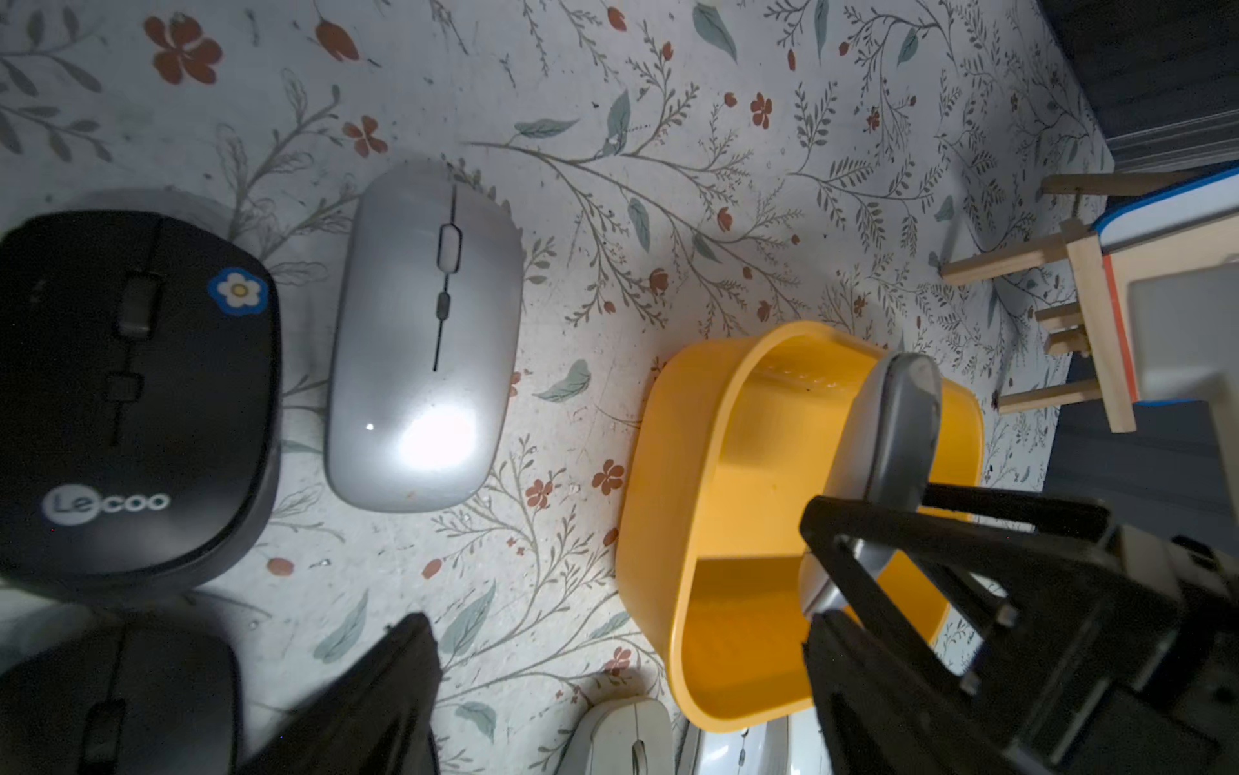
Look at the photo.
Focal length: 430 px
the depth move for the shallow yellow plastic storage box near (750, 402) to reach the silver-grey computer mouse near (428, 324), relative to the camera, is closer
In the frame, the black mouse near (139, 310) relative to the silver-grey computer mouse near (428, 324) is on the left.
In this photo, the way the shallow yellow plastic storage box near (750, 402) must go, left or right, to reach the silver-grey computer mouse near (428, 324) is left.
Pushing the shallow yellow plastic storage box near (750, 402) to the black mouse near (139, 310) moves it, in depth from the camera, closer
